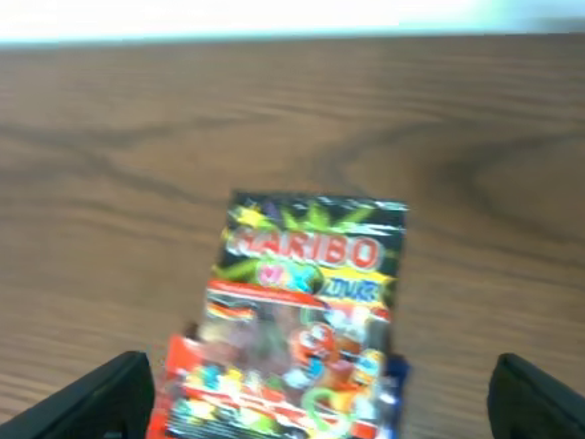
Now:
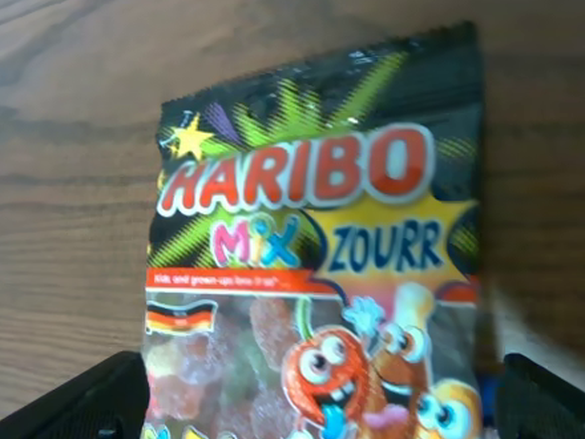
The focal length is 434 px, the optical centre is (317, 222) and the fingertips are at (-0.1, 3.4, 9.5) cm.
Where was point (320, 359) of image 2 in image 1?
[310, 336]
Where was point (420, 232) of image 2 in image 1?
[369, 285]
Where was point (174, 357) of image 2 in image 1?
[223, 330]
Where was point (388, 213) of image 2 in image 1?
[356, 274]
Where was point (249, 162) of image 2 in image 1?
[286, 236]
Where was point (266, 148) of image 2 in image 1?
[297, 231]
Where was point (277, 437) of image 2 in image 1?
[281, 372]
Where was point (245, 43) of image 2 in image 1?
[293, 176]
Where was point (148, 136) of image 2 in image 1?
[219, 205]
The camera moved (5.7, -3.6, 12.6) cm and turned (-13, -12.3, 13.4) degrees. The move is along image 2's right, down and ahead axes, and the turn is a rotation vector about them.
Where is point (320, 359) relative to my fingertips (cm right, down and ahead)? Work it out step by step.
Match in image 1: (310, 336)
Lens distortion: small
Corrected for the turn = (310, 336) rotated by (13, 12.3, -13.4) degrees = (418, 225)
Shift in y = 225 − 359 = -134 px
Pixels from centre = 225 − 222 = 3 px
Depth = (focal length × move down − pixels from centre × move ahead) ÷ shift = (434 × (-3.6) − 3 × 12.6) ÷ (-134) = (-1562.4 − 37.8) ÷ (-134) = -1600.2 ÷ (-134) = 11.9 cm
Right of the camera = (x − centre x) × depth ÷ focal length = (320 − 317) × 11.9 ÷ 434 = 0.1 cm
Down from the camera = (y − centre y) × depth ÷ focal length = (359 − 222) × 11.9 ÷ 434 = 3.8 cm
Offset = (right, down, depth) − fingertips = (0.1, 3.8, 11.9) − (-0.1, 3.4, 9.5) = (0.2, 0.4, 2.4) cm
Between the fingers? no
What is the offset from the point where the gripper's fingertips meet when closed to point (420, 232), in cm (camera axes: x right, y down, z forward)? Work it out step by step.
Match in image 1: (369, 285)
Lens distortion: small
Corrected for the turn = (369, 285) rotated by (13, 12.3, -13.4) degrees = (469, 161)
Shift in y = 161 − 232 = -71 px
Pixels from centre = 161 − 222 = -61 px
Depth = (focal length × move down − pixels from centre × move ahead) ÷ shift = (434 × (-3.6) − (-61) × 12.6) ÷ (-71) = (-1562.4 − (-768.6)) ÷ (-71) = -793.8 ÷ (-71) = 11.2 cm
Right of the camera = (x − centre x) × depth ÷ focal length = (420 − 317) × 11.2 ÷ 434 = 2.7 cm
Down from the camera = (y − centre y) × depth ÷ focal length = (232 − 222) × 11.2 ÷ 434 = 0.3 cm
Offset = (right, down, depth) − fingertips = (2.7, 0.3, 11.2) − (-0.1, 3.4, 9.5) = (2.8, -3.1, 1.7) cm
Between the fingers? no
